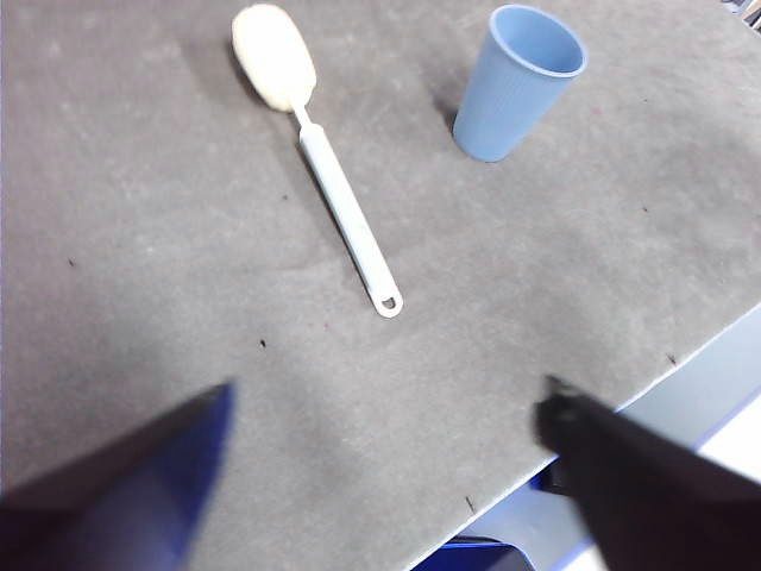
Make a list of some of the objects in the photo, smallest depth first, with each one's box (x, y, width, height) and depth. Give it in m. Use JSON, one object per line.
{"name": "white brush", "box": [232, 4, 171, 314], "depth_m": 0.413}
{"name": "blue cup", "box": [453, 5, 134, 157], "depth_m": 0.462}

